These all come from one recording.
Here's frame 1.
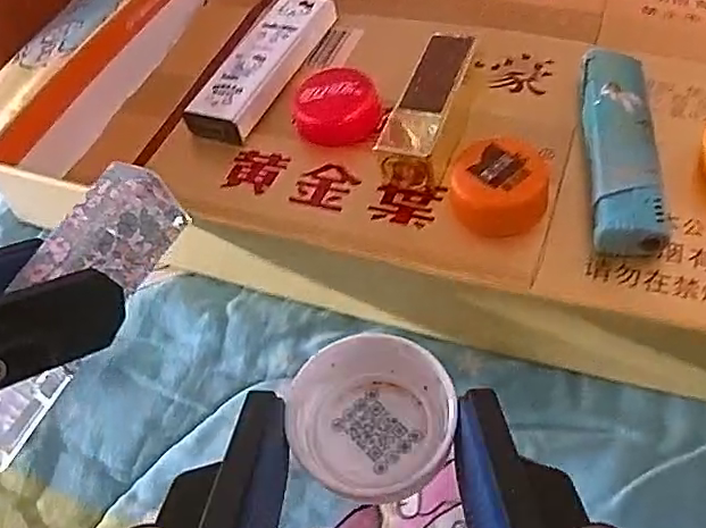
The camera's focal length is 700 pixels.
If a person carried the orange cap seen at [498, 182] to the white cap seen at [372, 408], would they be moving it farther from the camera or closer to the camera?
Closer.
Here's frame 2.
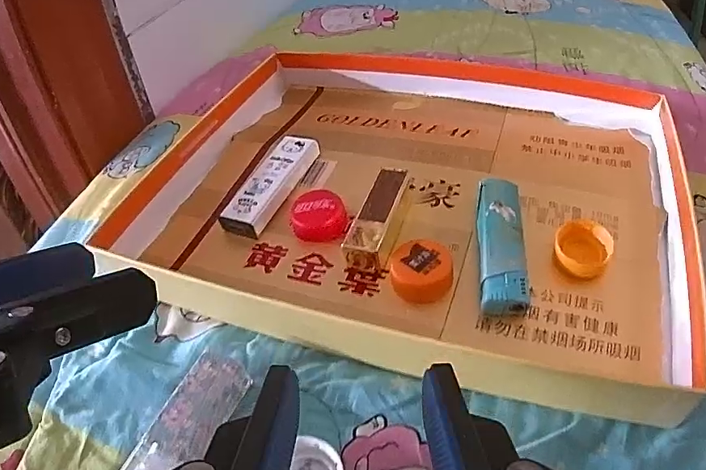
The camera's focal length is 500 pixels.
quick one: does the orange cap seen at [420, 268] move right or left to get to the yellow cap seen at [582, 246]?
Right.
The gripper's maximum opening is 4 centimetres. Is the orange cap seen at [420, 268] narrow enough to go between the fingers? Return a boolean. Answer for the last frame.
True
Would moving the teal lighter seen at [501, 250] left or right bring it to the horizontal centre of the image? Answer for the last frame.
Left.
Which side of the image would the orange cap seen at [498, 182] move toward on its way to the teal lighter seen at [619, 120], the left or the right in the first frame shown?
Right.
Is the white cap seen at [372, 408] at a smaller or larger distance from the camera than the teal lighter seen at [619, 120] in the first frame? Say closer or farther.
Closer.
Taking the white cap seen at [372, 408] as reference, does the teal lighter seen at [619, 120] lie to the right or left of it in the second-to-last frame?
Right.
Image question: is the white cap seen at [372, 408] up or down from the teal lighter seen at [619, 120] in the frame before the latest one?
Down.
